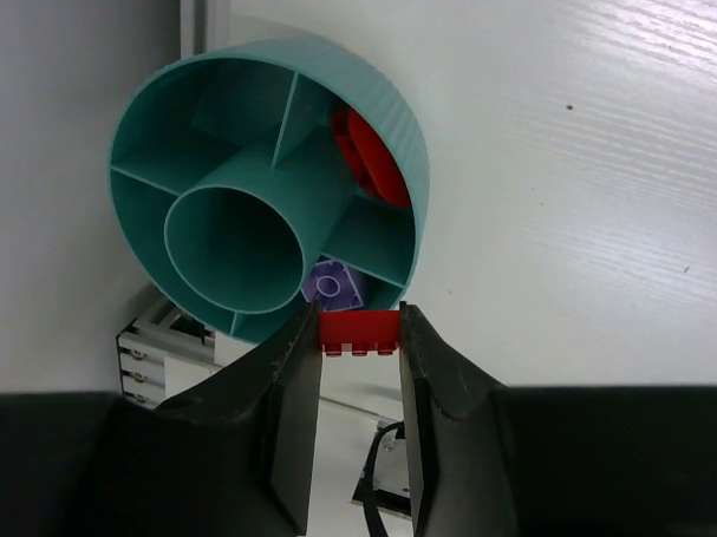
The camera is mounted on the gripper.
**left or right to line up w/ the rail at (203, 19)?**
Left

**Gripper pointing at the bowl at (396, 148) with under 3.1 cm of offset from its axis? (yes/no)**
Yes

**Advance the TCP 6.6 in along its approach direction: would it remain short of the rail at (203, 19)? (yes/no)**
Yes

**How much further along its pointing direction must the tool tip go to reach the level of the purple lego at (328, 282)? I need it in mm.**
64 mm

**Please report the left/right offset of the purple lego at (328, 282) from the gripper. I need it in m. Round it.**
Left 0.02 m

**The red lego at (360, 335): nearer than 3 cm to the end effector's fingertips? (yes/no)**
Yes

